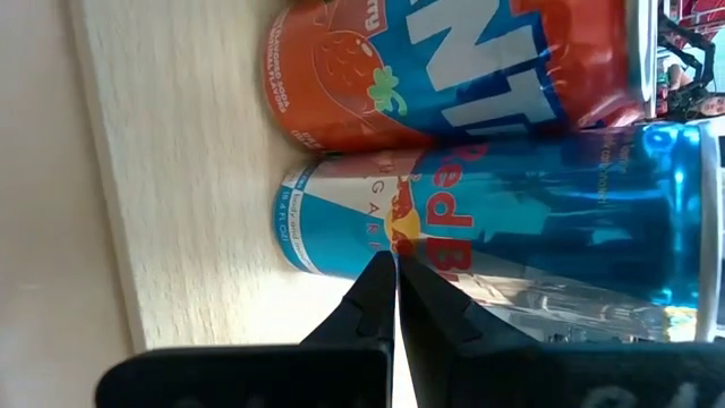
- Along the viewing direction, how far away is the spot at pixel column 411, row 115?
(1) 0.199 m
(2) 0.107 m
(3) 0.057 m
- 2
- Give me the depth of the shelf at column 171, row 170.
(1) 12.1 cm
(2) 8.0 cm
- 1
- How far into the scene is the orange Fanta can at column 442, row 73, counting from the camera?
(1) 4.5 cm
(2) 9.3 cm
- 2
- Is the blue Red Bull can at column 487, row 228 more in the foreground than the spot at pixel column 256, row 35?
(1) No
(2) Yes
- 2
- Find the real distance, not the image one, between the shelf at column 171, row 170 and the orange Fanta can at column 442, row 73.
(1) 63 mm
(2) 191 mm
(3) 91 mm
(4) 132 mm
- 3
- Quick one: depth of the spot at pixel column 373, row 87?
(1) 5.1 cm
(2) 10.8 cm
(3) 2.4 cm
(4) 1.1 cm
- 2
